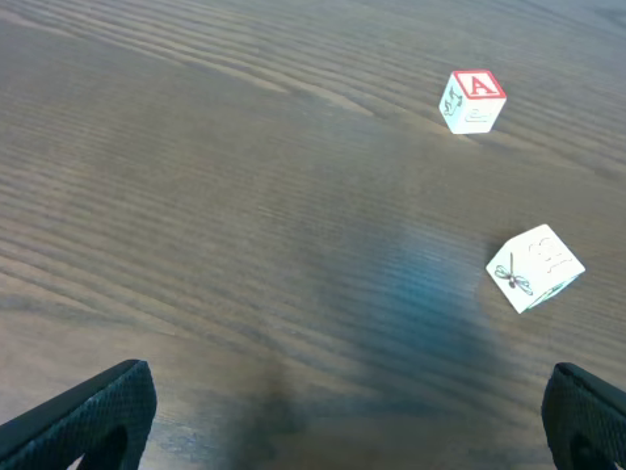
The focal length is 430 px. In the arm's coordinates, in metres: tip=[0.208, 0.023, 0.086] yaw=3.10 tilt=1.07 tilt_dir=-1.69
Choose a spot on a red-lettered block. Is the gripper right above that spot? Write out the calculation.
Red-lettered block: at (471, 103)
Going straight down, the gripper lands at: (309, 450)
Offset right in the picture ≈ 0.092 m
Offset up in the picture ≈ 0.202 m
Picture right, in the arm's axes = (cos(yaw), sin(yaw)) = (cos(3.10), sin(3.10)) = (-0.999, 0.042)
Picture up, in the arm's axes = (-sin(yaw), cos(yaw)) = (-0.042, -0.999)
Move = offset right · picture right + offset up · picture up = 0.092 · (-0.999, 0.042) + 0.202 · (-0.042, -0.999) = (-0.100, -0.198) m
New position = tip + move = (0.208, 0.023) + (-0.100, -0.198) = (0.108, -0.175) m
Distance to move = √((-0.100)² + (-0.198)²) = 0.222 m
Lined up (within 0.02 m)? 0.222 ≥ 0.02, so no
